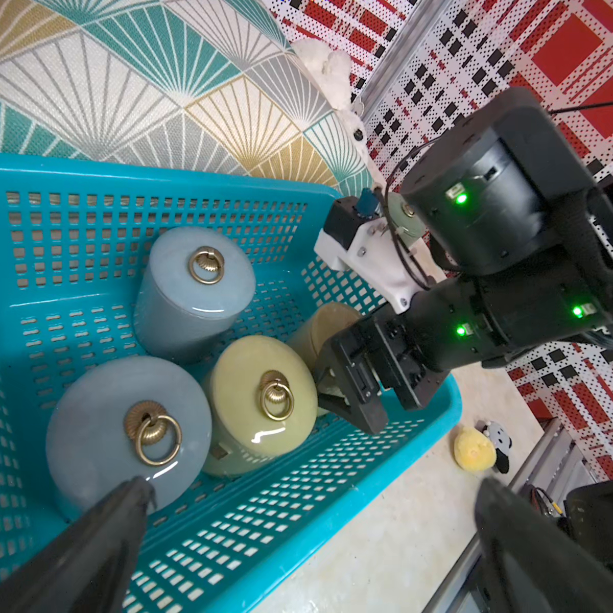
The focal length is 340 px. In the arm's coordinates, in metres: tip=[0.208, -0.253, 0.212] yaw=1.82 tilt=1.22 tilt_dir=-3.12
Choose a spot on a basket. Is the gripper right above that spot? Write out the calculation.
Basket: pixel (4, 260)
Spot straight below the gripper: (155, 553)
Error right in the picture ≈ -0.143 m
Error up in the picture ≈ 0.147 m
Picture right, in the arm's axes = (cos(yaw), sin(yaw)) = (cos(1.82), sin(1.82)) = (-0.247, 0.969)
Picture up, in the arm's axes = (-sin(yaw), cos(yaw)) = (-0.969, -0.247)
Move = error right * picture right + error up * picture up = -0.143 * (-0.247, 0.969) + 0.147 * (-0.969, -0.247) = (-0.107, -0.175) m
Target = tip + move = (0.208, -0.253) + (-0.107, -0.175) = (0.101, -0.428) m
Length of the move = sqrt((-0.107)^2 + (-0.175)^2) = 0.205 m
Lined up (within 0.02 m)? 0.205 >= 0.02, so no
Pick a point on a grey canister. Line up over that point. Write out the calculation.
Grey canister: pixel (198, 279)
Spot straight below the gripper: (155, 553)
Error right in the picture ≈ -0.026 m (measured parallel to the ground, though from here the point appears right of the landing spot)
Error up in the picture ≈ 0.143 m
Picture right, in the arm's axes = (cos(yaw), sin(yaw)) = (cos(1.82), sin(1.82)) = (-0.247, 0.969)
Picture up, in the arm's axes = (-sin(yaw), cos(yaw)) = (-0.969, -0.247)
Move = error right * picture right + error up * picture up = -0.026 * (-0.247, 0.969) + 0.143 * (-0.969, -0.247) = (-0.132, -0.061) m
Target = tip + move = (0.208, -0.253) + (-0.132, -0.061) = (0.076, -0.314) m
Length of the move = sqrt((-0.132)^2 + (-0.061)^2) = 0.145 m
Already lined up (within 0.02 m)? 0.145 >= 0.02, so no
